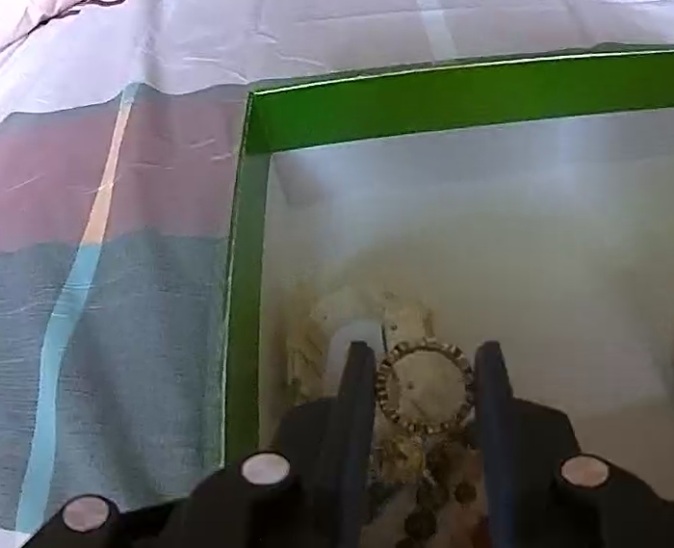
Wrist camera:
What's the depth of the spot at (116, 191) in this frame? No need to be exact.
about 0.32 meters
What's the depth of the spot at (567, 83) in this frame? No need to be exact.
about 0.23 meters
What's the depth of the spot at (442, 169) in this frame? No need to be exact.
about 0.27 meters
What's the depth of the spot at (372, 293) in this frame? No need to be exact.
about 0.23 meters
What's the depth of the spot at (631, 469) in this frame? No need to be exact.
about 0.20 meters
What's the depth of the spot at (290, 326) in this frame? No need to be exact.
about 0.24 meters
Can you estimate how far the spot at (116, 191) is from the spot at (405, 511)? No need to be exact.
about 0.23 meters
